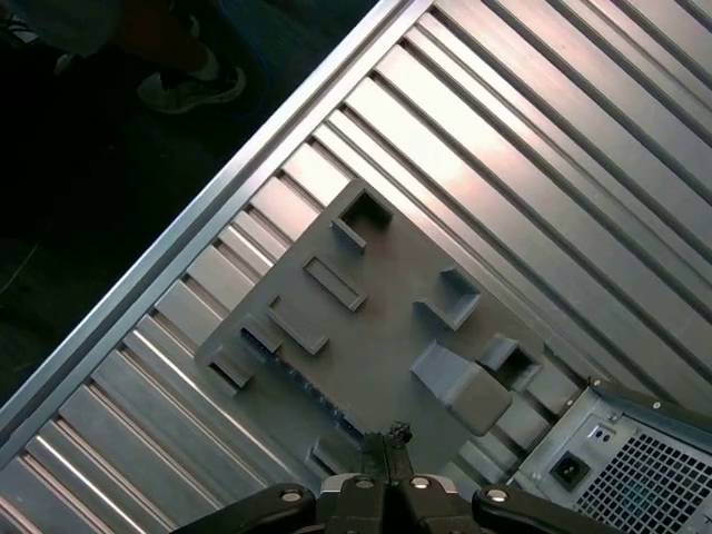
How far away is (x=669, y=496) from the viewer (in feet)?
0.828

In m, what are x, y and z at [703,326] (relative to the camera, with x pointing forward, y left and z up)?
(0.378, -0.303, -0.047)

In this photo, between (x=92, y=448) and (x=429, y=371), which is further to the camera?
(x=92, y=448)

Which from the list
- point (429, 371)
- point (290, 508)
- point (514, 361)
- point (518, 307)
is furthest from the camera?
point (518, 307)

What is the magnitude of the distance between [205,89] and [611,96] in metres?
1.078

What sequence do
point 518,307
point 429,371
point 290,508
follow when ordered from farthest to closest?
point 518,307 > point 429,371 > point 290,508

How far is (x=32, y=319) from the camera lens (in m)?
1.157

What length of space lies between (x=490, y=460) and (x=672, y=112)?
34.1 centimetres

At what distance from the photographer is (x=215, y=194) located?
1.231 ft

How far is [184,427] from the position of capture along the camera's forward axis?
36.7 cm

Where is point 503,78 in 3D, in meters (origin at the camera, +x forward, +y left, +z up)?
(0.384, -0.131, 0.170)

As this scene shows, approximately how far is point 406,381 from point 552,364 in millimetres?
127

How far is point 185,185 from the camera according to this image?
3.833ft

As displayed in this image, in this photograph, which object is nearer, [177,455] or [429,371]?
[429,371]

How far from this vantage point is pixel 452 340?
368mm

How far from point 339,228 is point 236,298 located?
4.34 inches

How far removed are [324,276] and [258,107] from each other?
0.971m

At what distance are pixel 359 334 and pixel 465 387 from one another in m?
0.147

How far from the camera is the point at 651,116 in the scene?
381mm

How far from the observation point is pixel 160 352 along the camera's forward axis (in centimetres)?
37.0

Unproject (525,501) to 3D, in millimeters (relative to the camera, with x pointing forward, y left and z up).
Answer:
(109, -43, -57)

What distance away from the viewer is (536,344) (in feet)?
1.224
